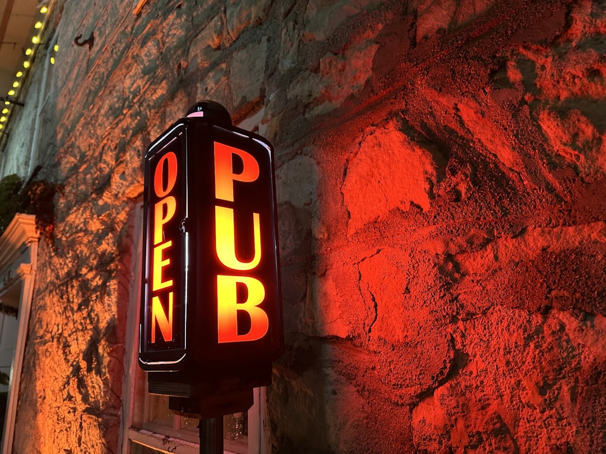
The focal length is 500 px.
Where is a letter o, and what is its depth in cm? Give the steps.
Position in the image: (160, 172)
Edges: (159, 197), (171, 151)
Apparent size = √((171 - 159)² + (197 - 151)²) = 48 px
True size ≈ 11.2 cm
Depth = focal length · true size / apparent size = 500 · 11.2 / 48 = 116.7 cm
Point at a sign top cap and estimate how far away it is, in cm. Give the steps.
Position in the image: (211, 112)
Edges: (189, 107), (231, 118)
Apparent size = √((231 - 189)² + (118 - 107)²) = 43 px
True size ≈ 10.5 cm
Depth = focal length · true size / apparent size = 500 · 10.5 / 43 = 122.1 cm
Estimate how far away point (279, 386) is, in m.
1.251
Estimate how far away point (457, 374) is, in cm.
92.4
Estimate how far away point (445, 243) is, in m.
0.979
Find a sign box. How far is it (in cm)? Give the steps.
Position in the image: (209, 255)
Edges: (206, 102), (209, 381)
Apparent size = √((209 - 206)² + (381 - 102)²) = 279 px
True size ≈ 61.9 cm
Depth = focal length · true size / apparent size = 500 · 61.9 / 279 = 110.9 cm
